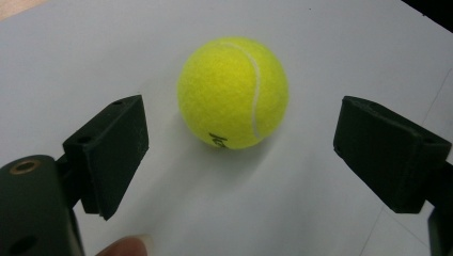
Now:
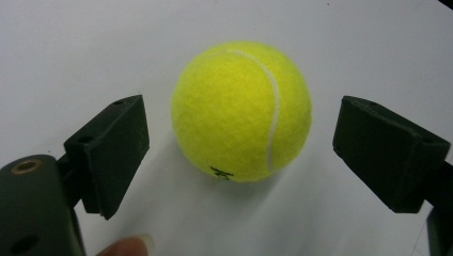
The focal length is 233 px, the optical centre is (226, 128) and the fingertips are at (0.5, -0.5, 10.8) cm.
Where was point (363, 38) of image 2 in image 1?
[340, 38]
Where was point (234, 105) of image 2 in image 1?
[226, 82]
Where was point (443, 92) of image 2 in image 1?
[410, 83]
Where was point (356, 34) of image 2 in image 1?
[333, 35]
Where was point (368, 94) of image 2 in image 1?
[344, 87]
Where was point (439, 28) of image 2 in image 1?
[406, 27]
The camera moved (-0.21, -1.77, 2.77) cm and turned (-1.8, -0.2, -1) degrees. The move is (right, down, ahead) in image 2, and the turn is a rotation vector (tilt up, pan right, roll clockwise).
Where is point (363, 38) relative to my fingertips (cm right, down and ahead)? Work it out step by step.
In image 1: (340, 38)
Lens distortion: small
Corrected for the turn = (340, 38) rotated by (1.8, 0.2, 1) degrees = (344, 31)
Disparity in x = 344 - 363 = -19 px
Pixels from centre = 344 - 226 = 118 px
Depth = (focal length * move right - pixels from centre * move ahead) / disparity = (233 * (-0.21) - 118 * 2.77) / (-19) = (-48.93 - 326.86) / (-19) = -375.79 / (-19) = 19.8 cm
Right of the camera: about 11.8 cm
Down from the camera: about -7.7 cm
From the fingertips = (right, down, depth) - fingertips = (11.8, -7.7, 19.8) - (0.5, -0.5, 10.8) = (11.3, -7.2, 9.0) cm
Would closing now pinch that exact spot? no
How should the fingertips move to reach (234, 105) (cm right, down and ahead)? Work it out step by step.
In image 1: (226, 82)
Lens distortion: small
Corrected for the turn = (226, 82) rotated by (1.8, 0.2, 1) degrees = (228, 74)
Disparity in y = 74 - 105 = -31 px
Pixels from centre = 74 - 128 = -54 px
Depth = (focal length * move down - pixels from centre * move ahead) / disparity = (233 * (-1.77) - (-54) * 2.77) / (-31) = (-412.41 - (-149.58)) / (-31) = -262.83 / (-31) = 8.5 cm
Right of the camera = (x - centre x) * depth / focal length = (234 - 226) * 8.5 / 233 = 0.3 cm
Down from the camera = (y - centre y) * depth / focal length = (105 - 128) * 8.5 / 233 = -0.8 cm
From the fingertips = (right, down, depth) - fingertips = (0.3, -0.8, 8.5) - (0.5, -0.5, 10.8) = (-0.2, -0.3, -2.3) cm
Would closing now pinch that exact spot? maybe
